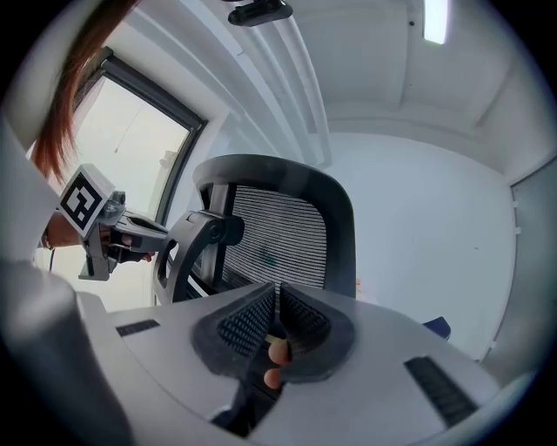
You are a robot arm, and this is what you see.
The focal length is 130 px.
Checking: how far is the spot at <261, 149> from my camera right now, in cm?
Roughly 116.7 centimeters

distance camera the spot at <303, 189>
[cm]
Roughly 11.0 centimeters

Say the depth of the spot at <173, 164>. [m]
Roughly 0.649 meters

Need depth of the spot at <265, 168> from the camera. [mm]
Roughly 110 millimeters

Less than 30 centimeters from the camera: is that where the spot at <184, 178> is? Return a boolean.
False

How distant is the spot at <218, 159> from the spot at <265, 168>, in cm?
Roughly 6.3 centimeters

